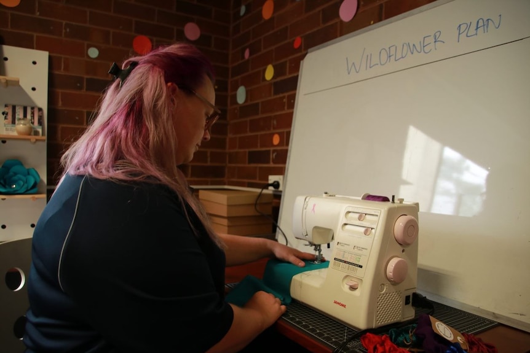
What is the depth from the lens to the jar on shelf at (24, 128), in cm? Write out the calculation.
Opposite edges: (24, 118), (24, 135)
Actual span parallel to the image plane ≈ 9.4 cm
Span in the image = 135 - 118 = 17 px
Focal length ≈ 360 px
Depth = focal length · actual span / span in the image = 360 · 9.4 / 17 = 199.1 cm
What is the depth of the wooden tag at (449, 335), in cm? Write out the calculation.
Opposite edges: (429, 316), (468, 349)
Actual span parallel to the image plane ≈ 11.8 cm
Span in the image = √((468 - 429)² + (349 - 316)²) = 51 px
Depth = focal length · actual span / span in the image = 360 · 11.8 / 51 = 83.3 cm
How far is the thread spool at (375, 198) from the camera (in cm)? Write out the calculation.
Opposite edges: (362, 196), (389, 200)
Actual span parallel to the image plane ≈ 8.4 cm
Span in the image = √((389 - 362)² + (200 - 196)²) = 27 px
Depth = focal length · actual span / span in the image = 360 · 8.4 / 27 = 112.0 cm
